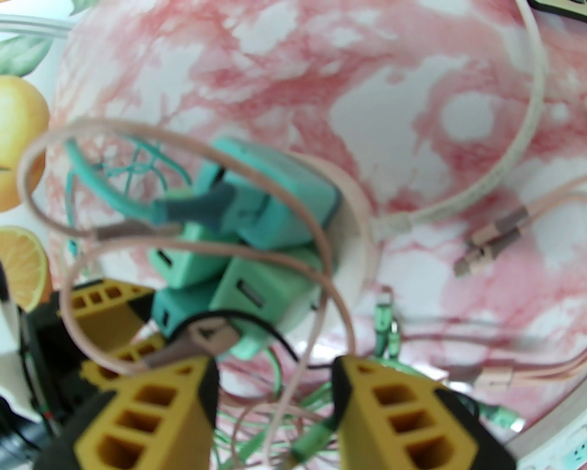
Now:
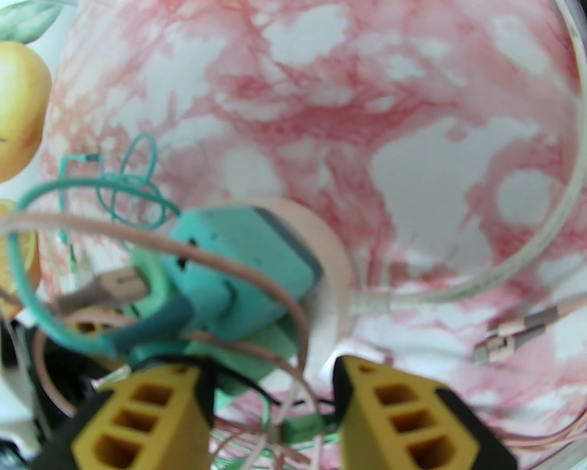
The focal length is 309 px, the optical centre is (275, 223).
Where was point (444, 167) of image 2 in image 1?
[390, 106]
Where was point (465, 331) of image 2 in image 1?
[442, 248]
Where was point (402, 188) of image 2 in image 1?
[357, 130]
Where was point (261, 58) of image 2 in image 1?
[233, 53]
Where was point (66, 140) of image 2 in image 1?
[69, 159]
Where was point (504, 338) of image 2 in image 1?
[480, 247]
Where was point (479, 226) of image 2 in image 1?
[431, 148]
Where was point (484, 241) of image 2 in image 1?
[438, 160]
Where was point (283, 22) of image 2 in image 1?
[247, 21]
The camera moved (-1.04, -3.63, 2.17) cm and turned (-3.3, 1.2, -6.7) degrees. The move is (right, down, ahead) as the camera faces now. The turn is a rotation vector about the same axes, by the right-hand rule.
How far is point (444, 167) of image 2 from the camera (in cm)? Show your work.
In image 1: (390, 106)
Lens distortion: too large to triangulate
Depth by eye: about 11.5 cm
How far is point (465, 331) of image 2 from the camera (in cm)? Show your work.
In image 1: (442, 248)
Lens distortion: too large to triangulate
Depth by eye: about 11.4 cm
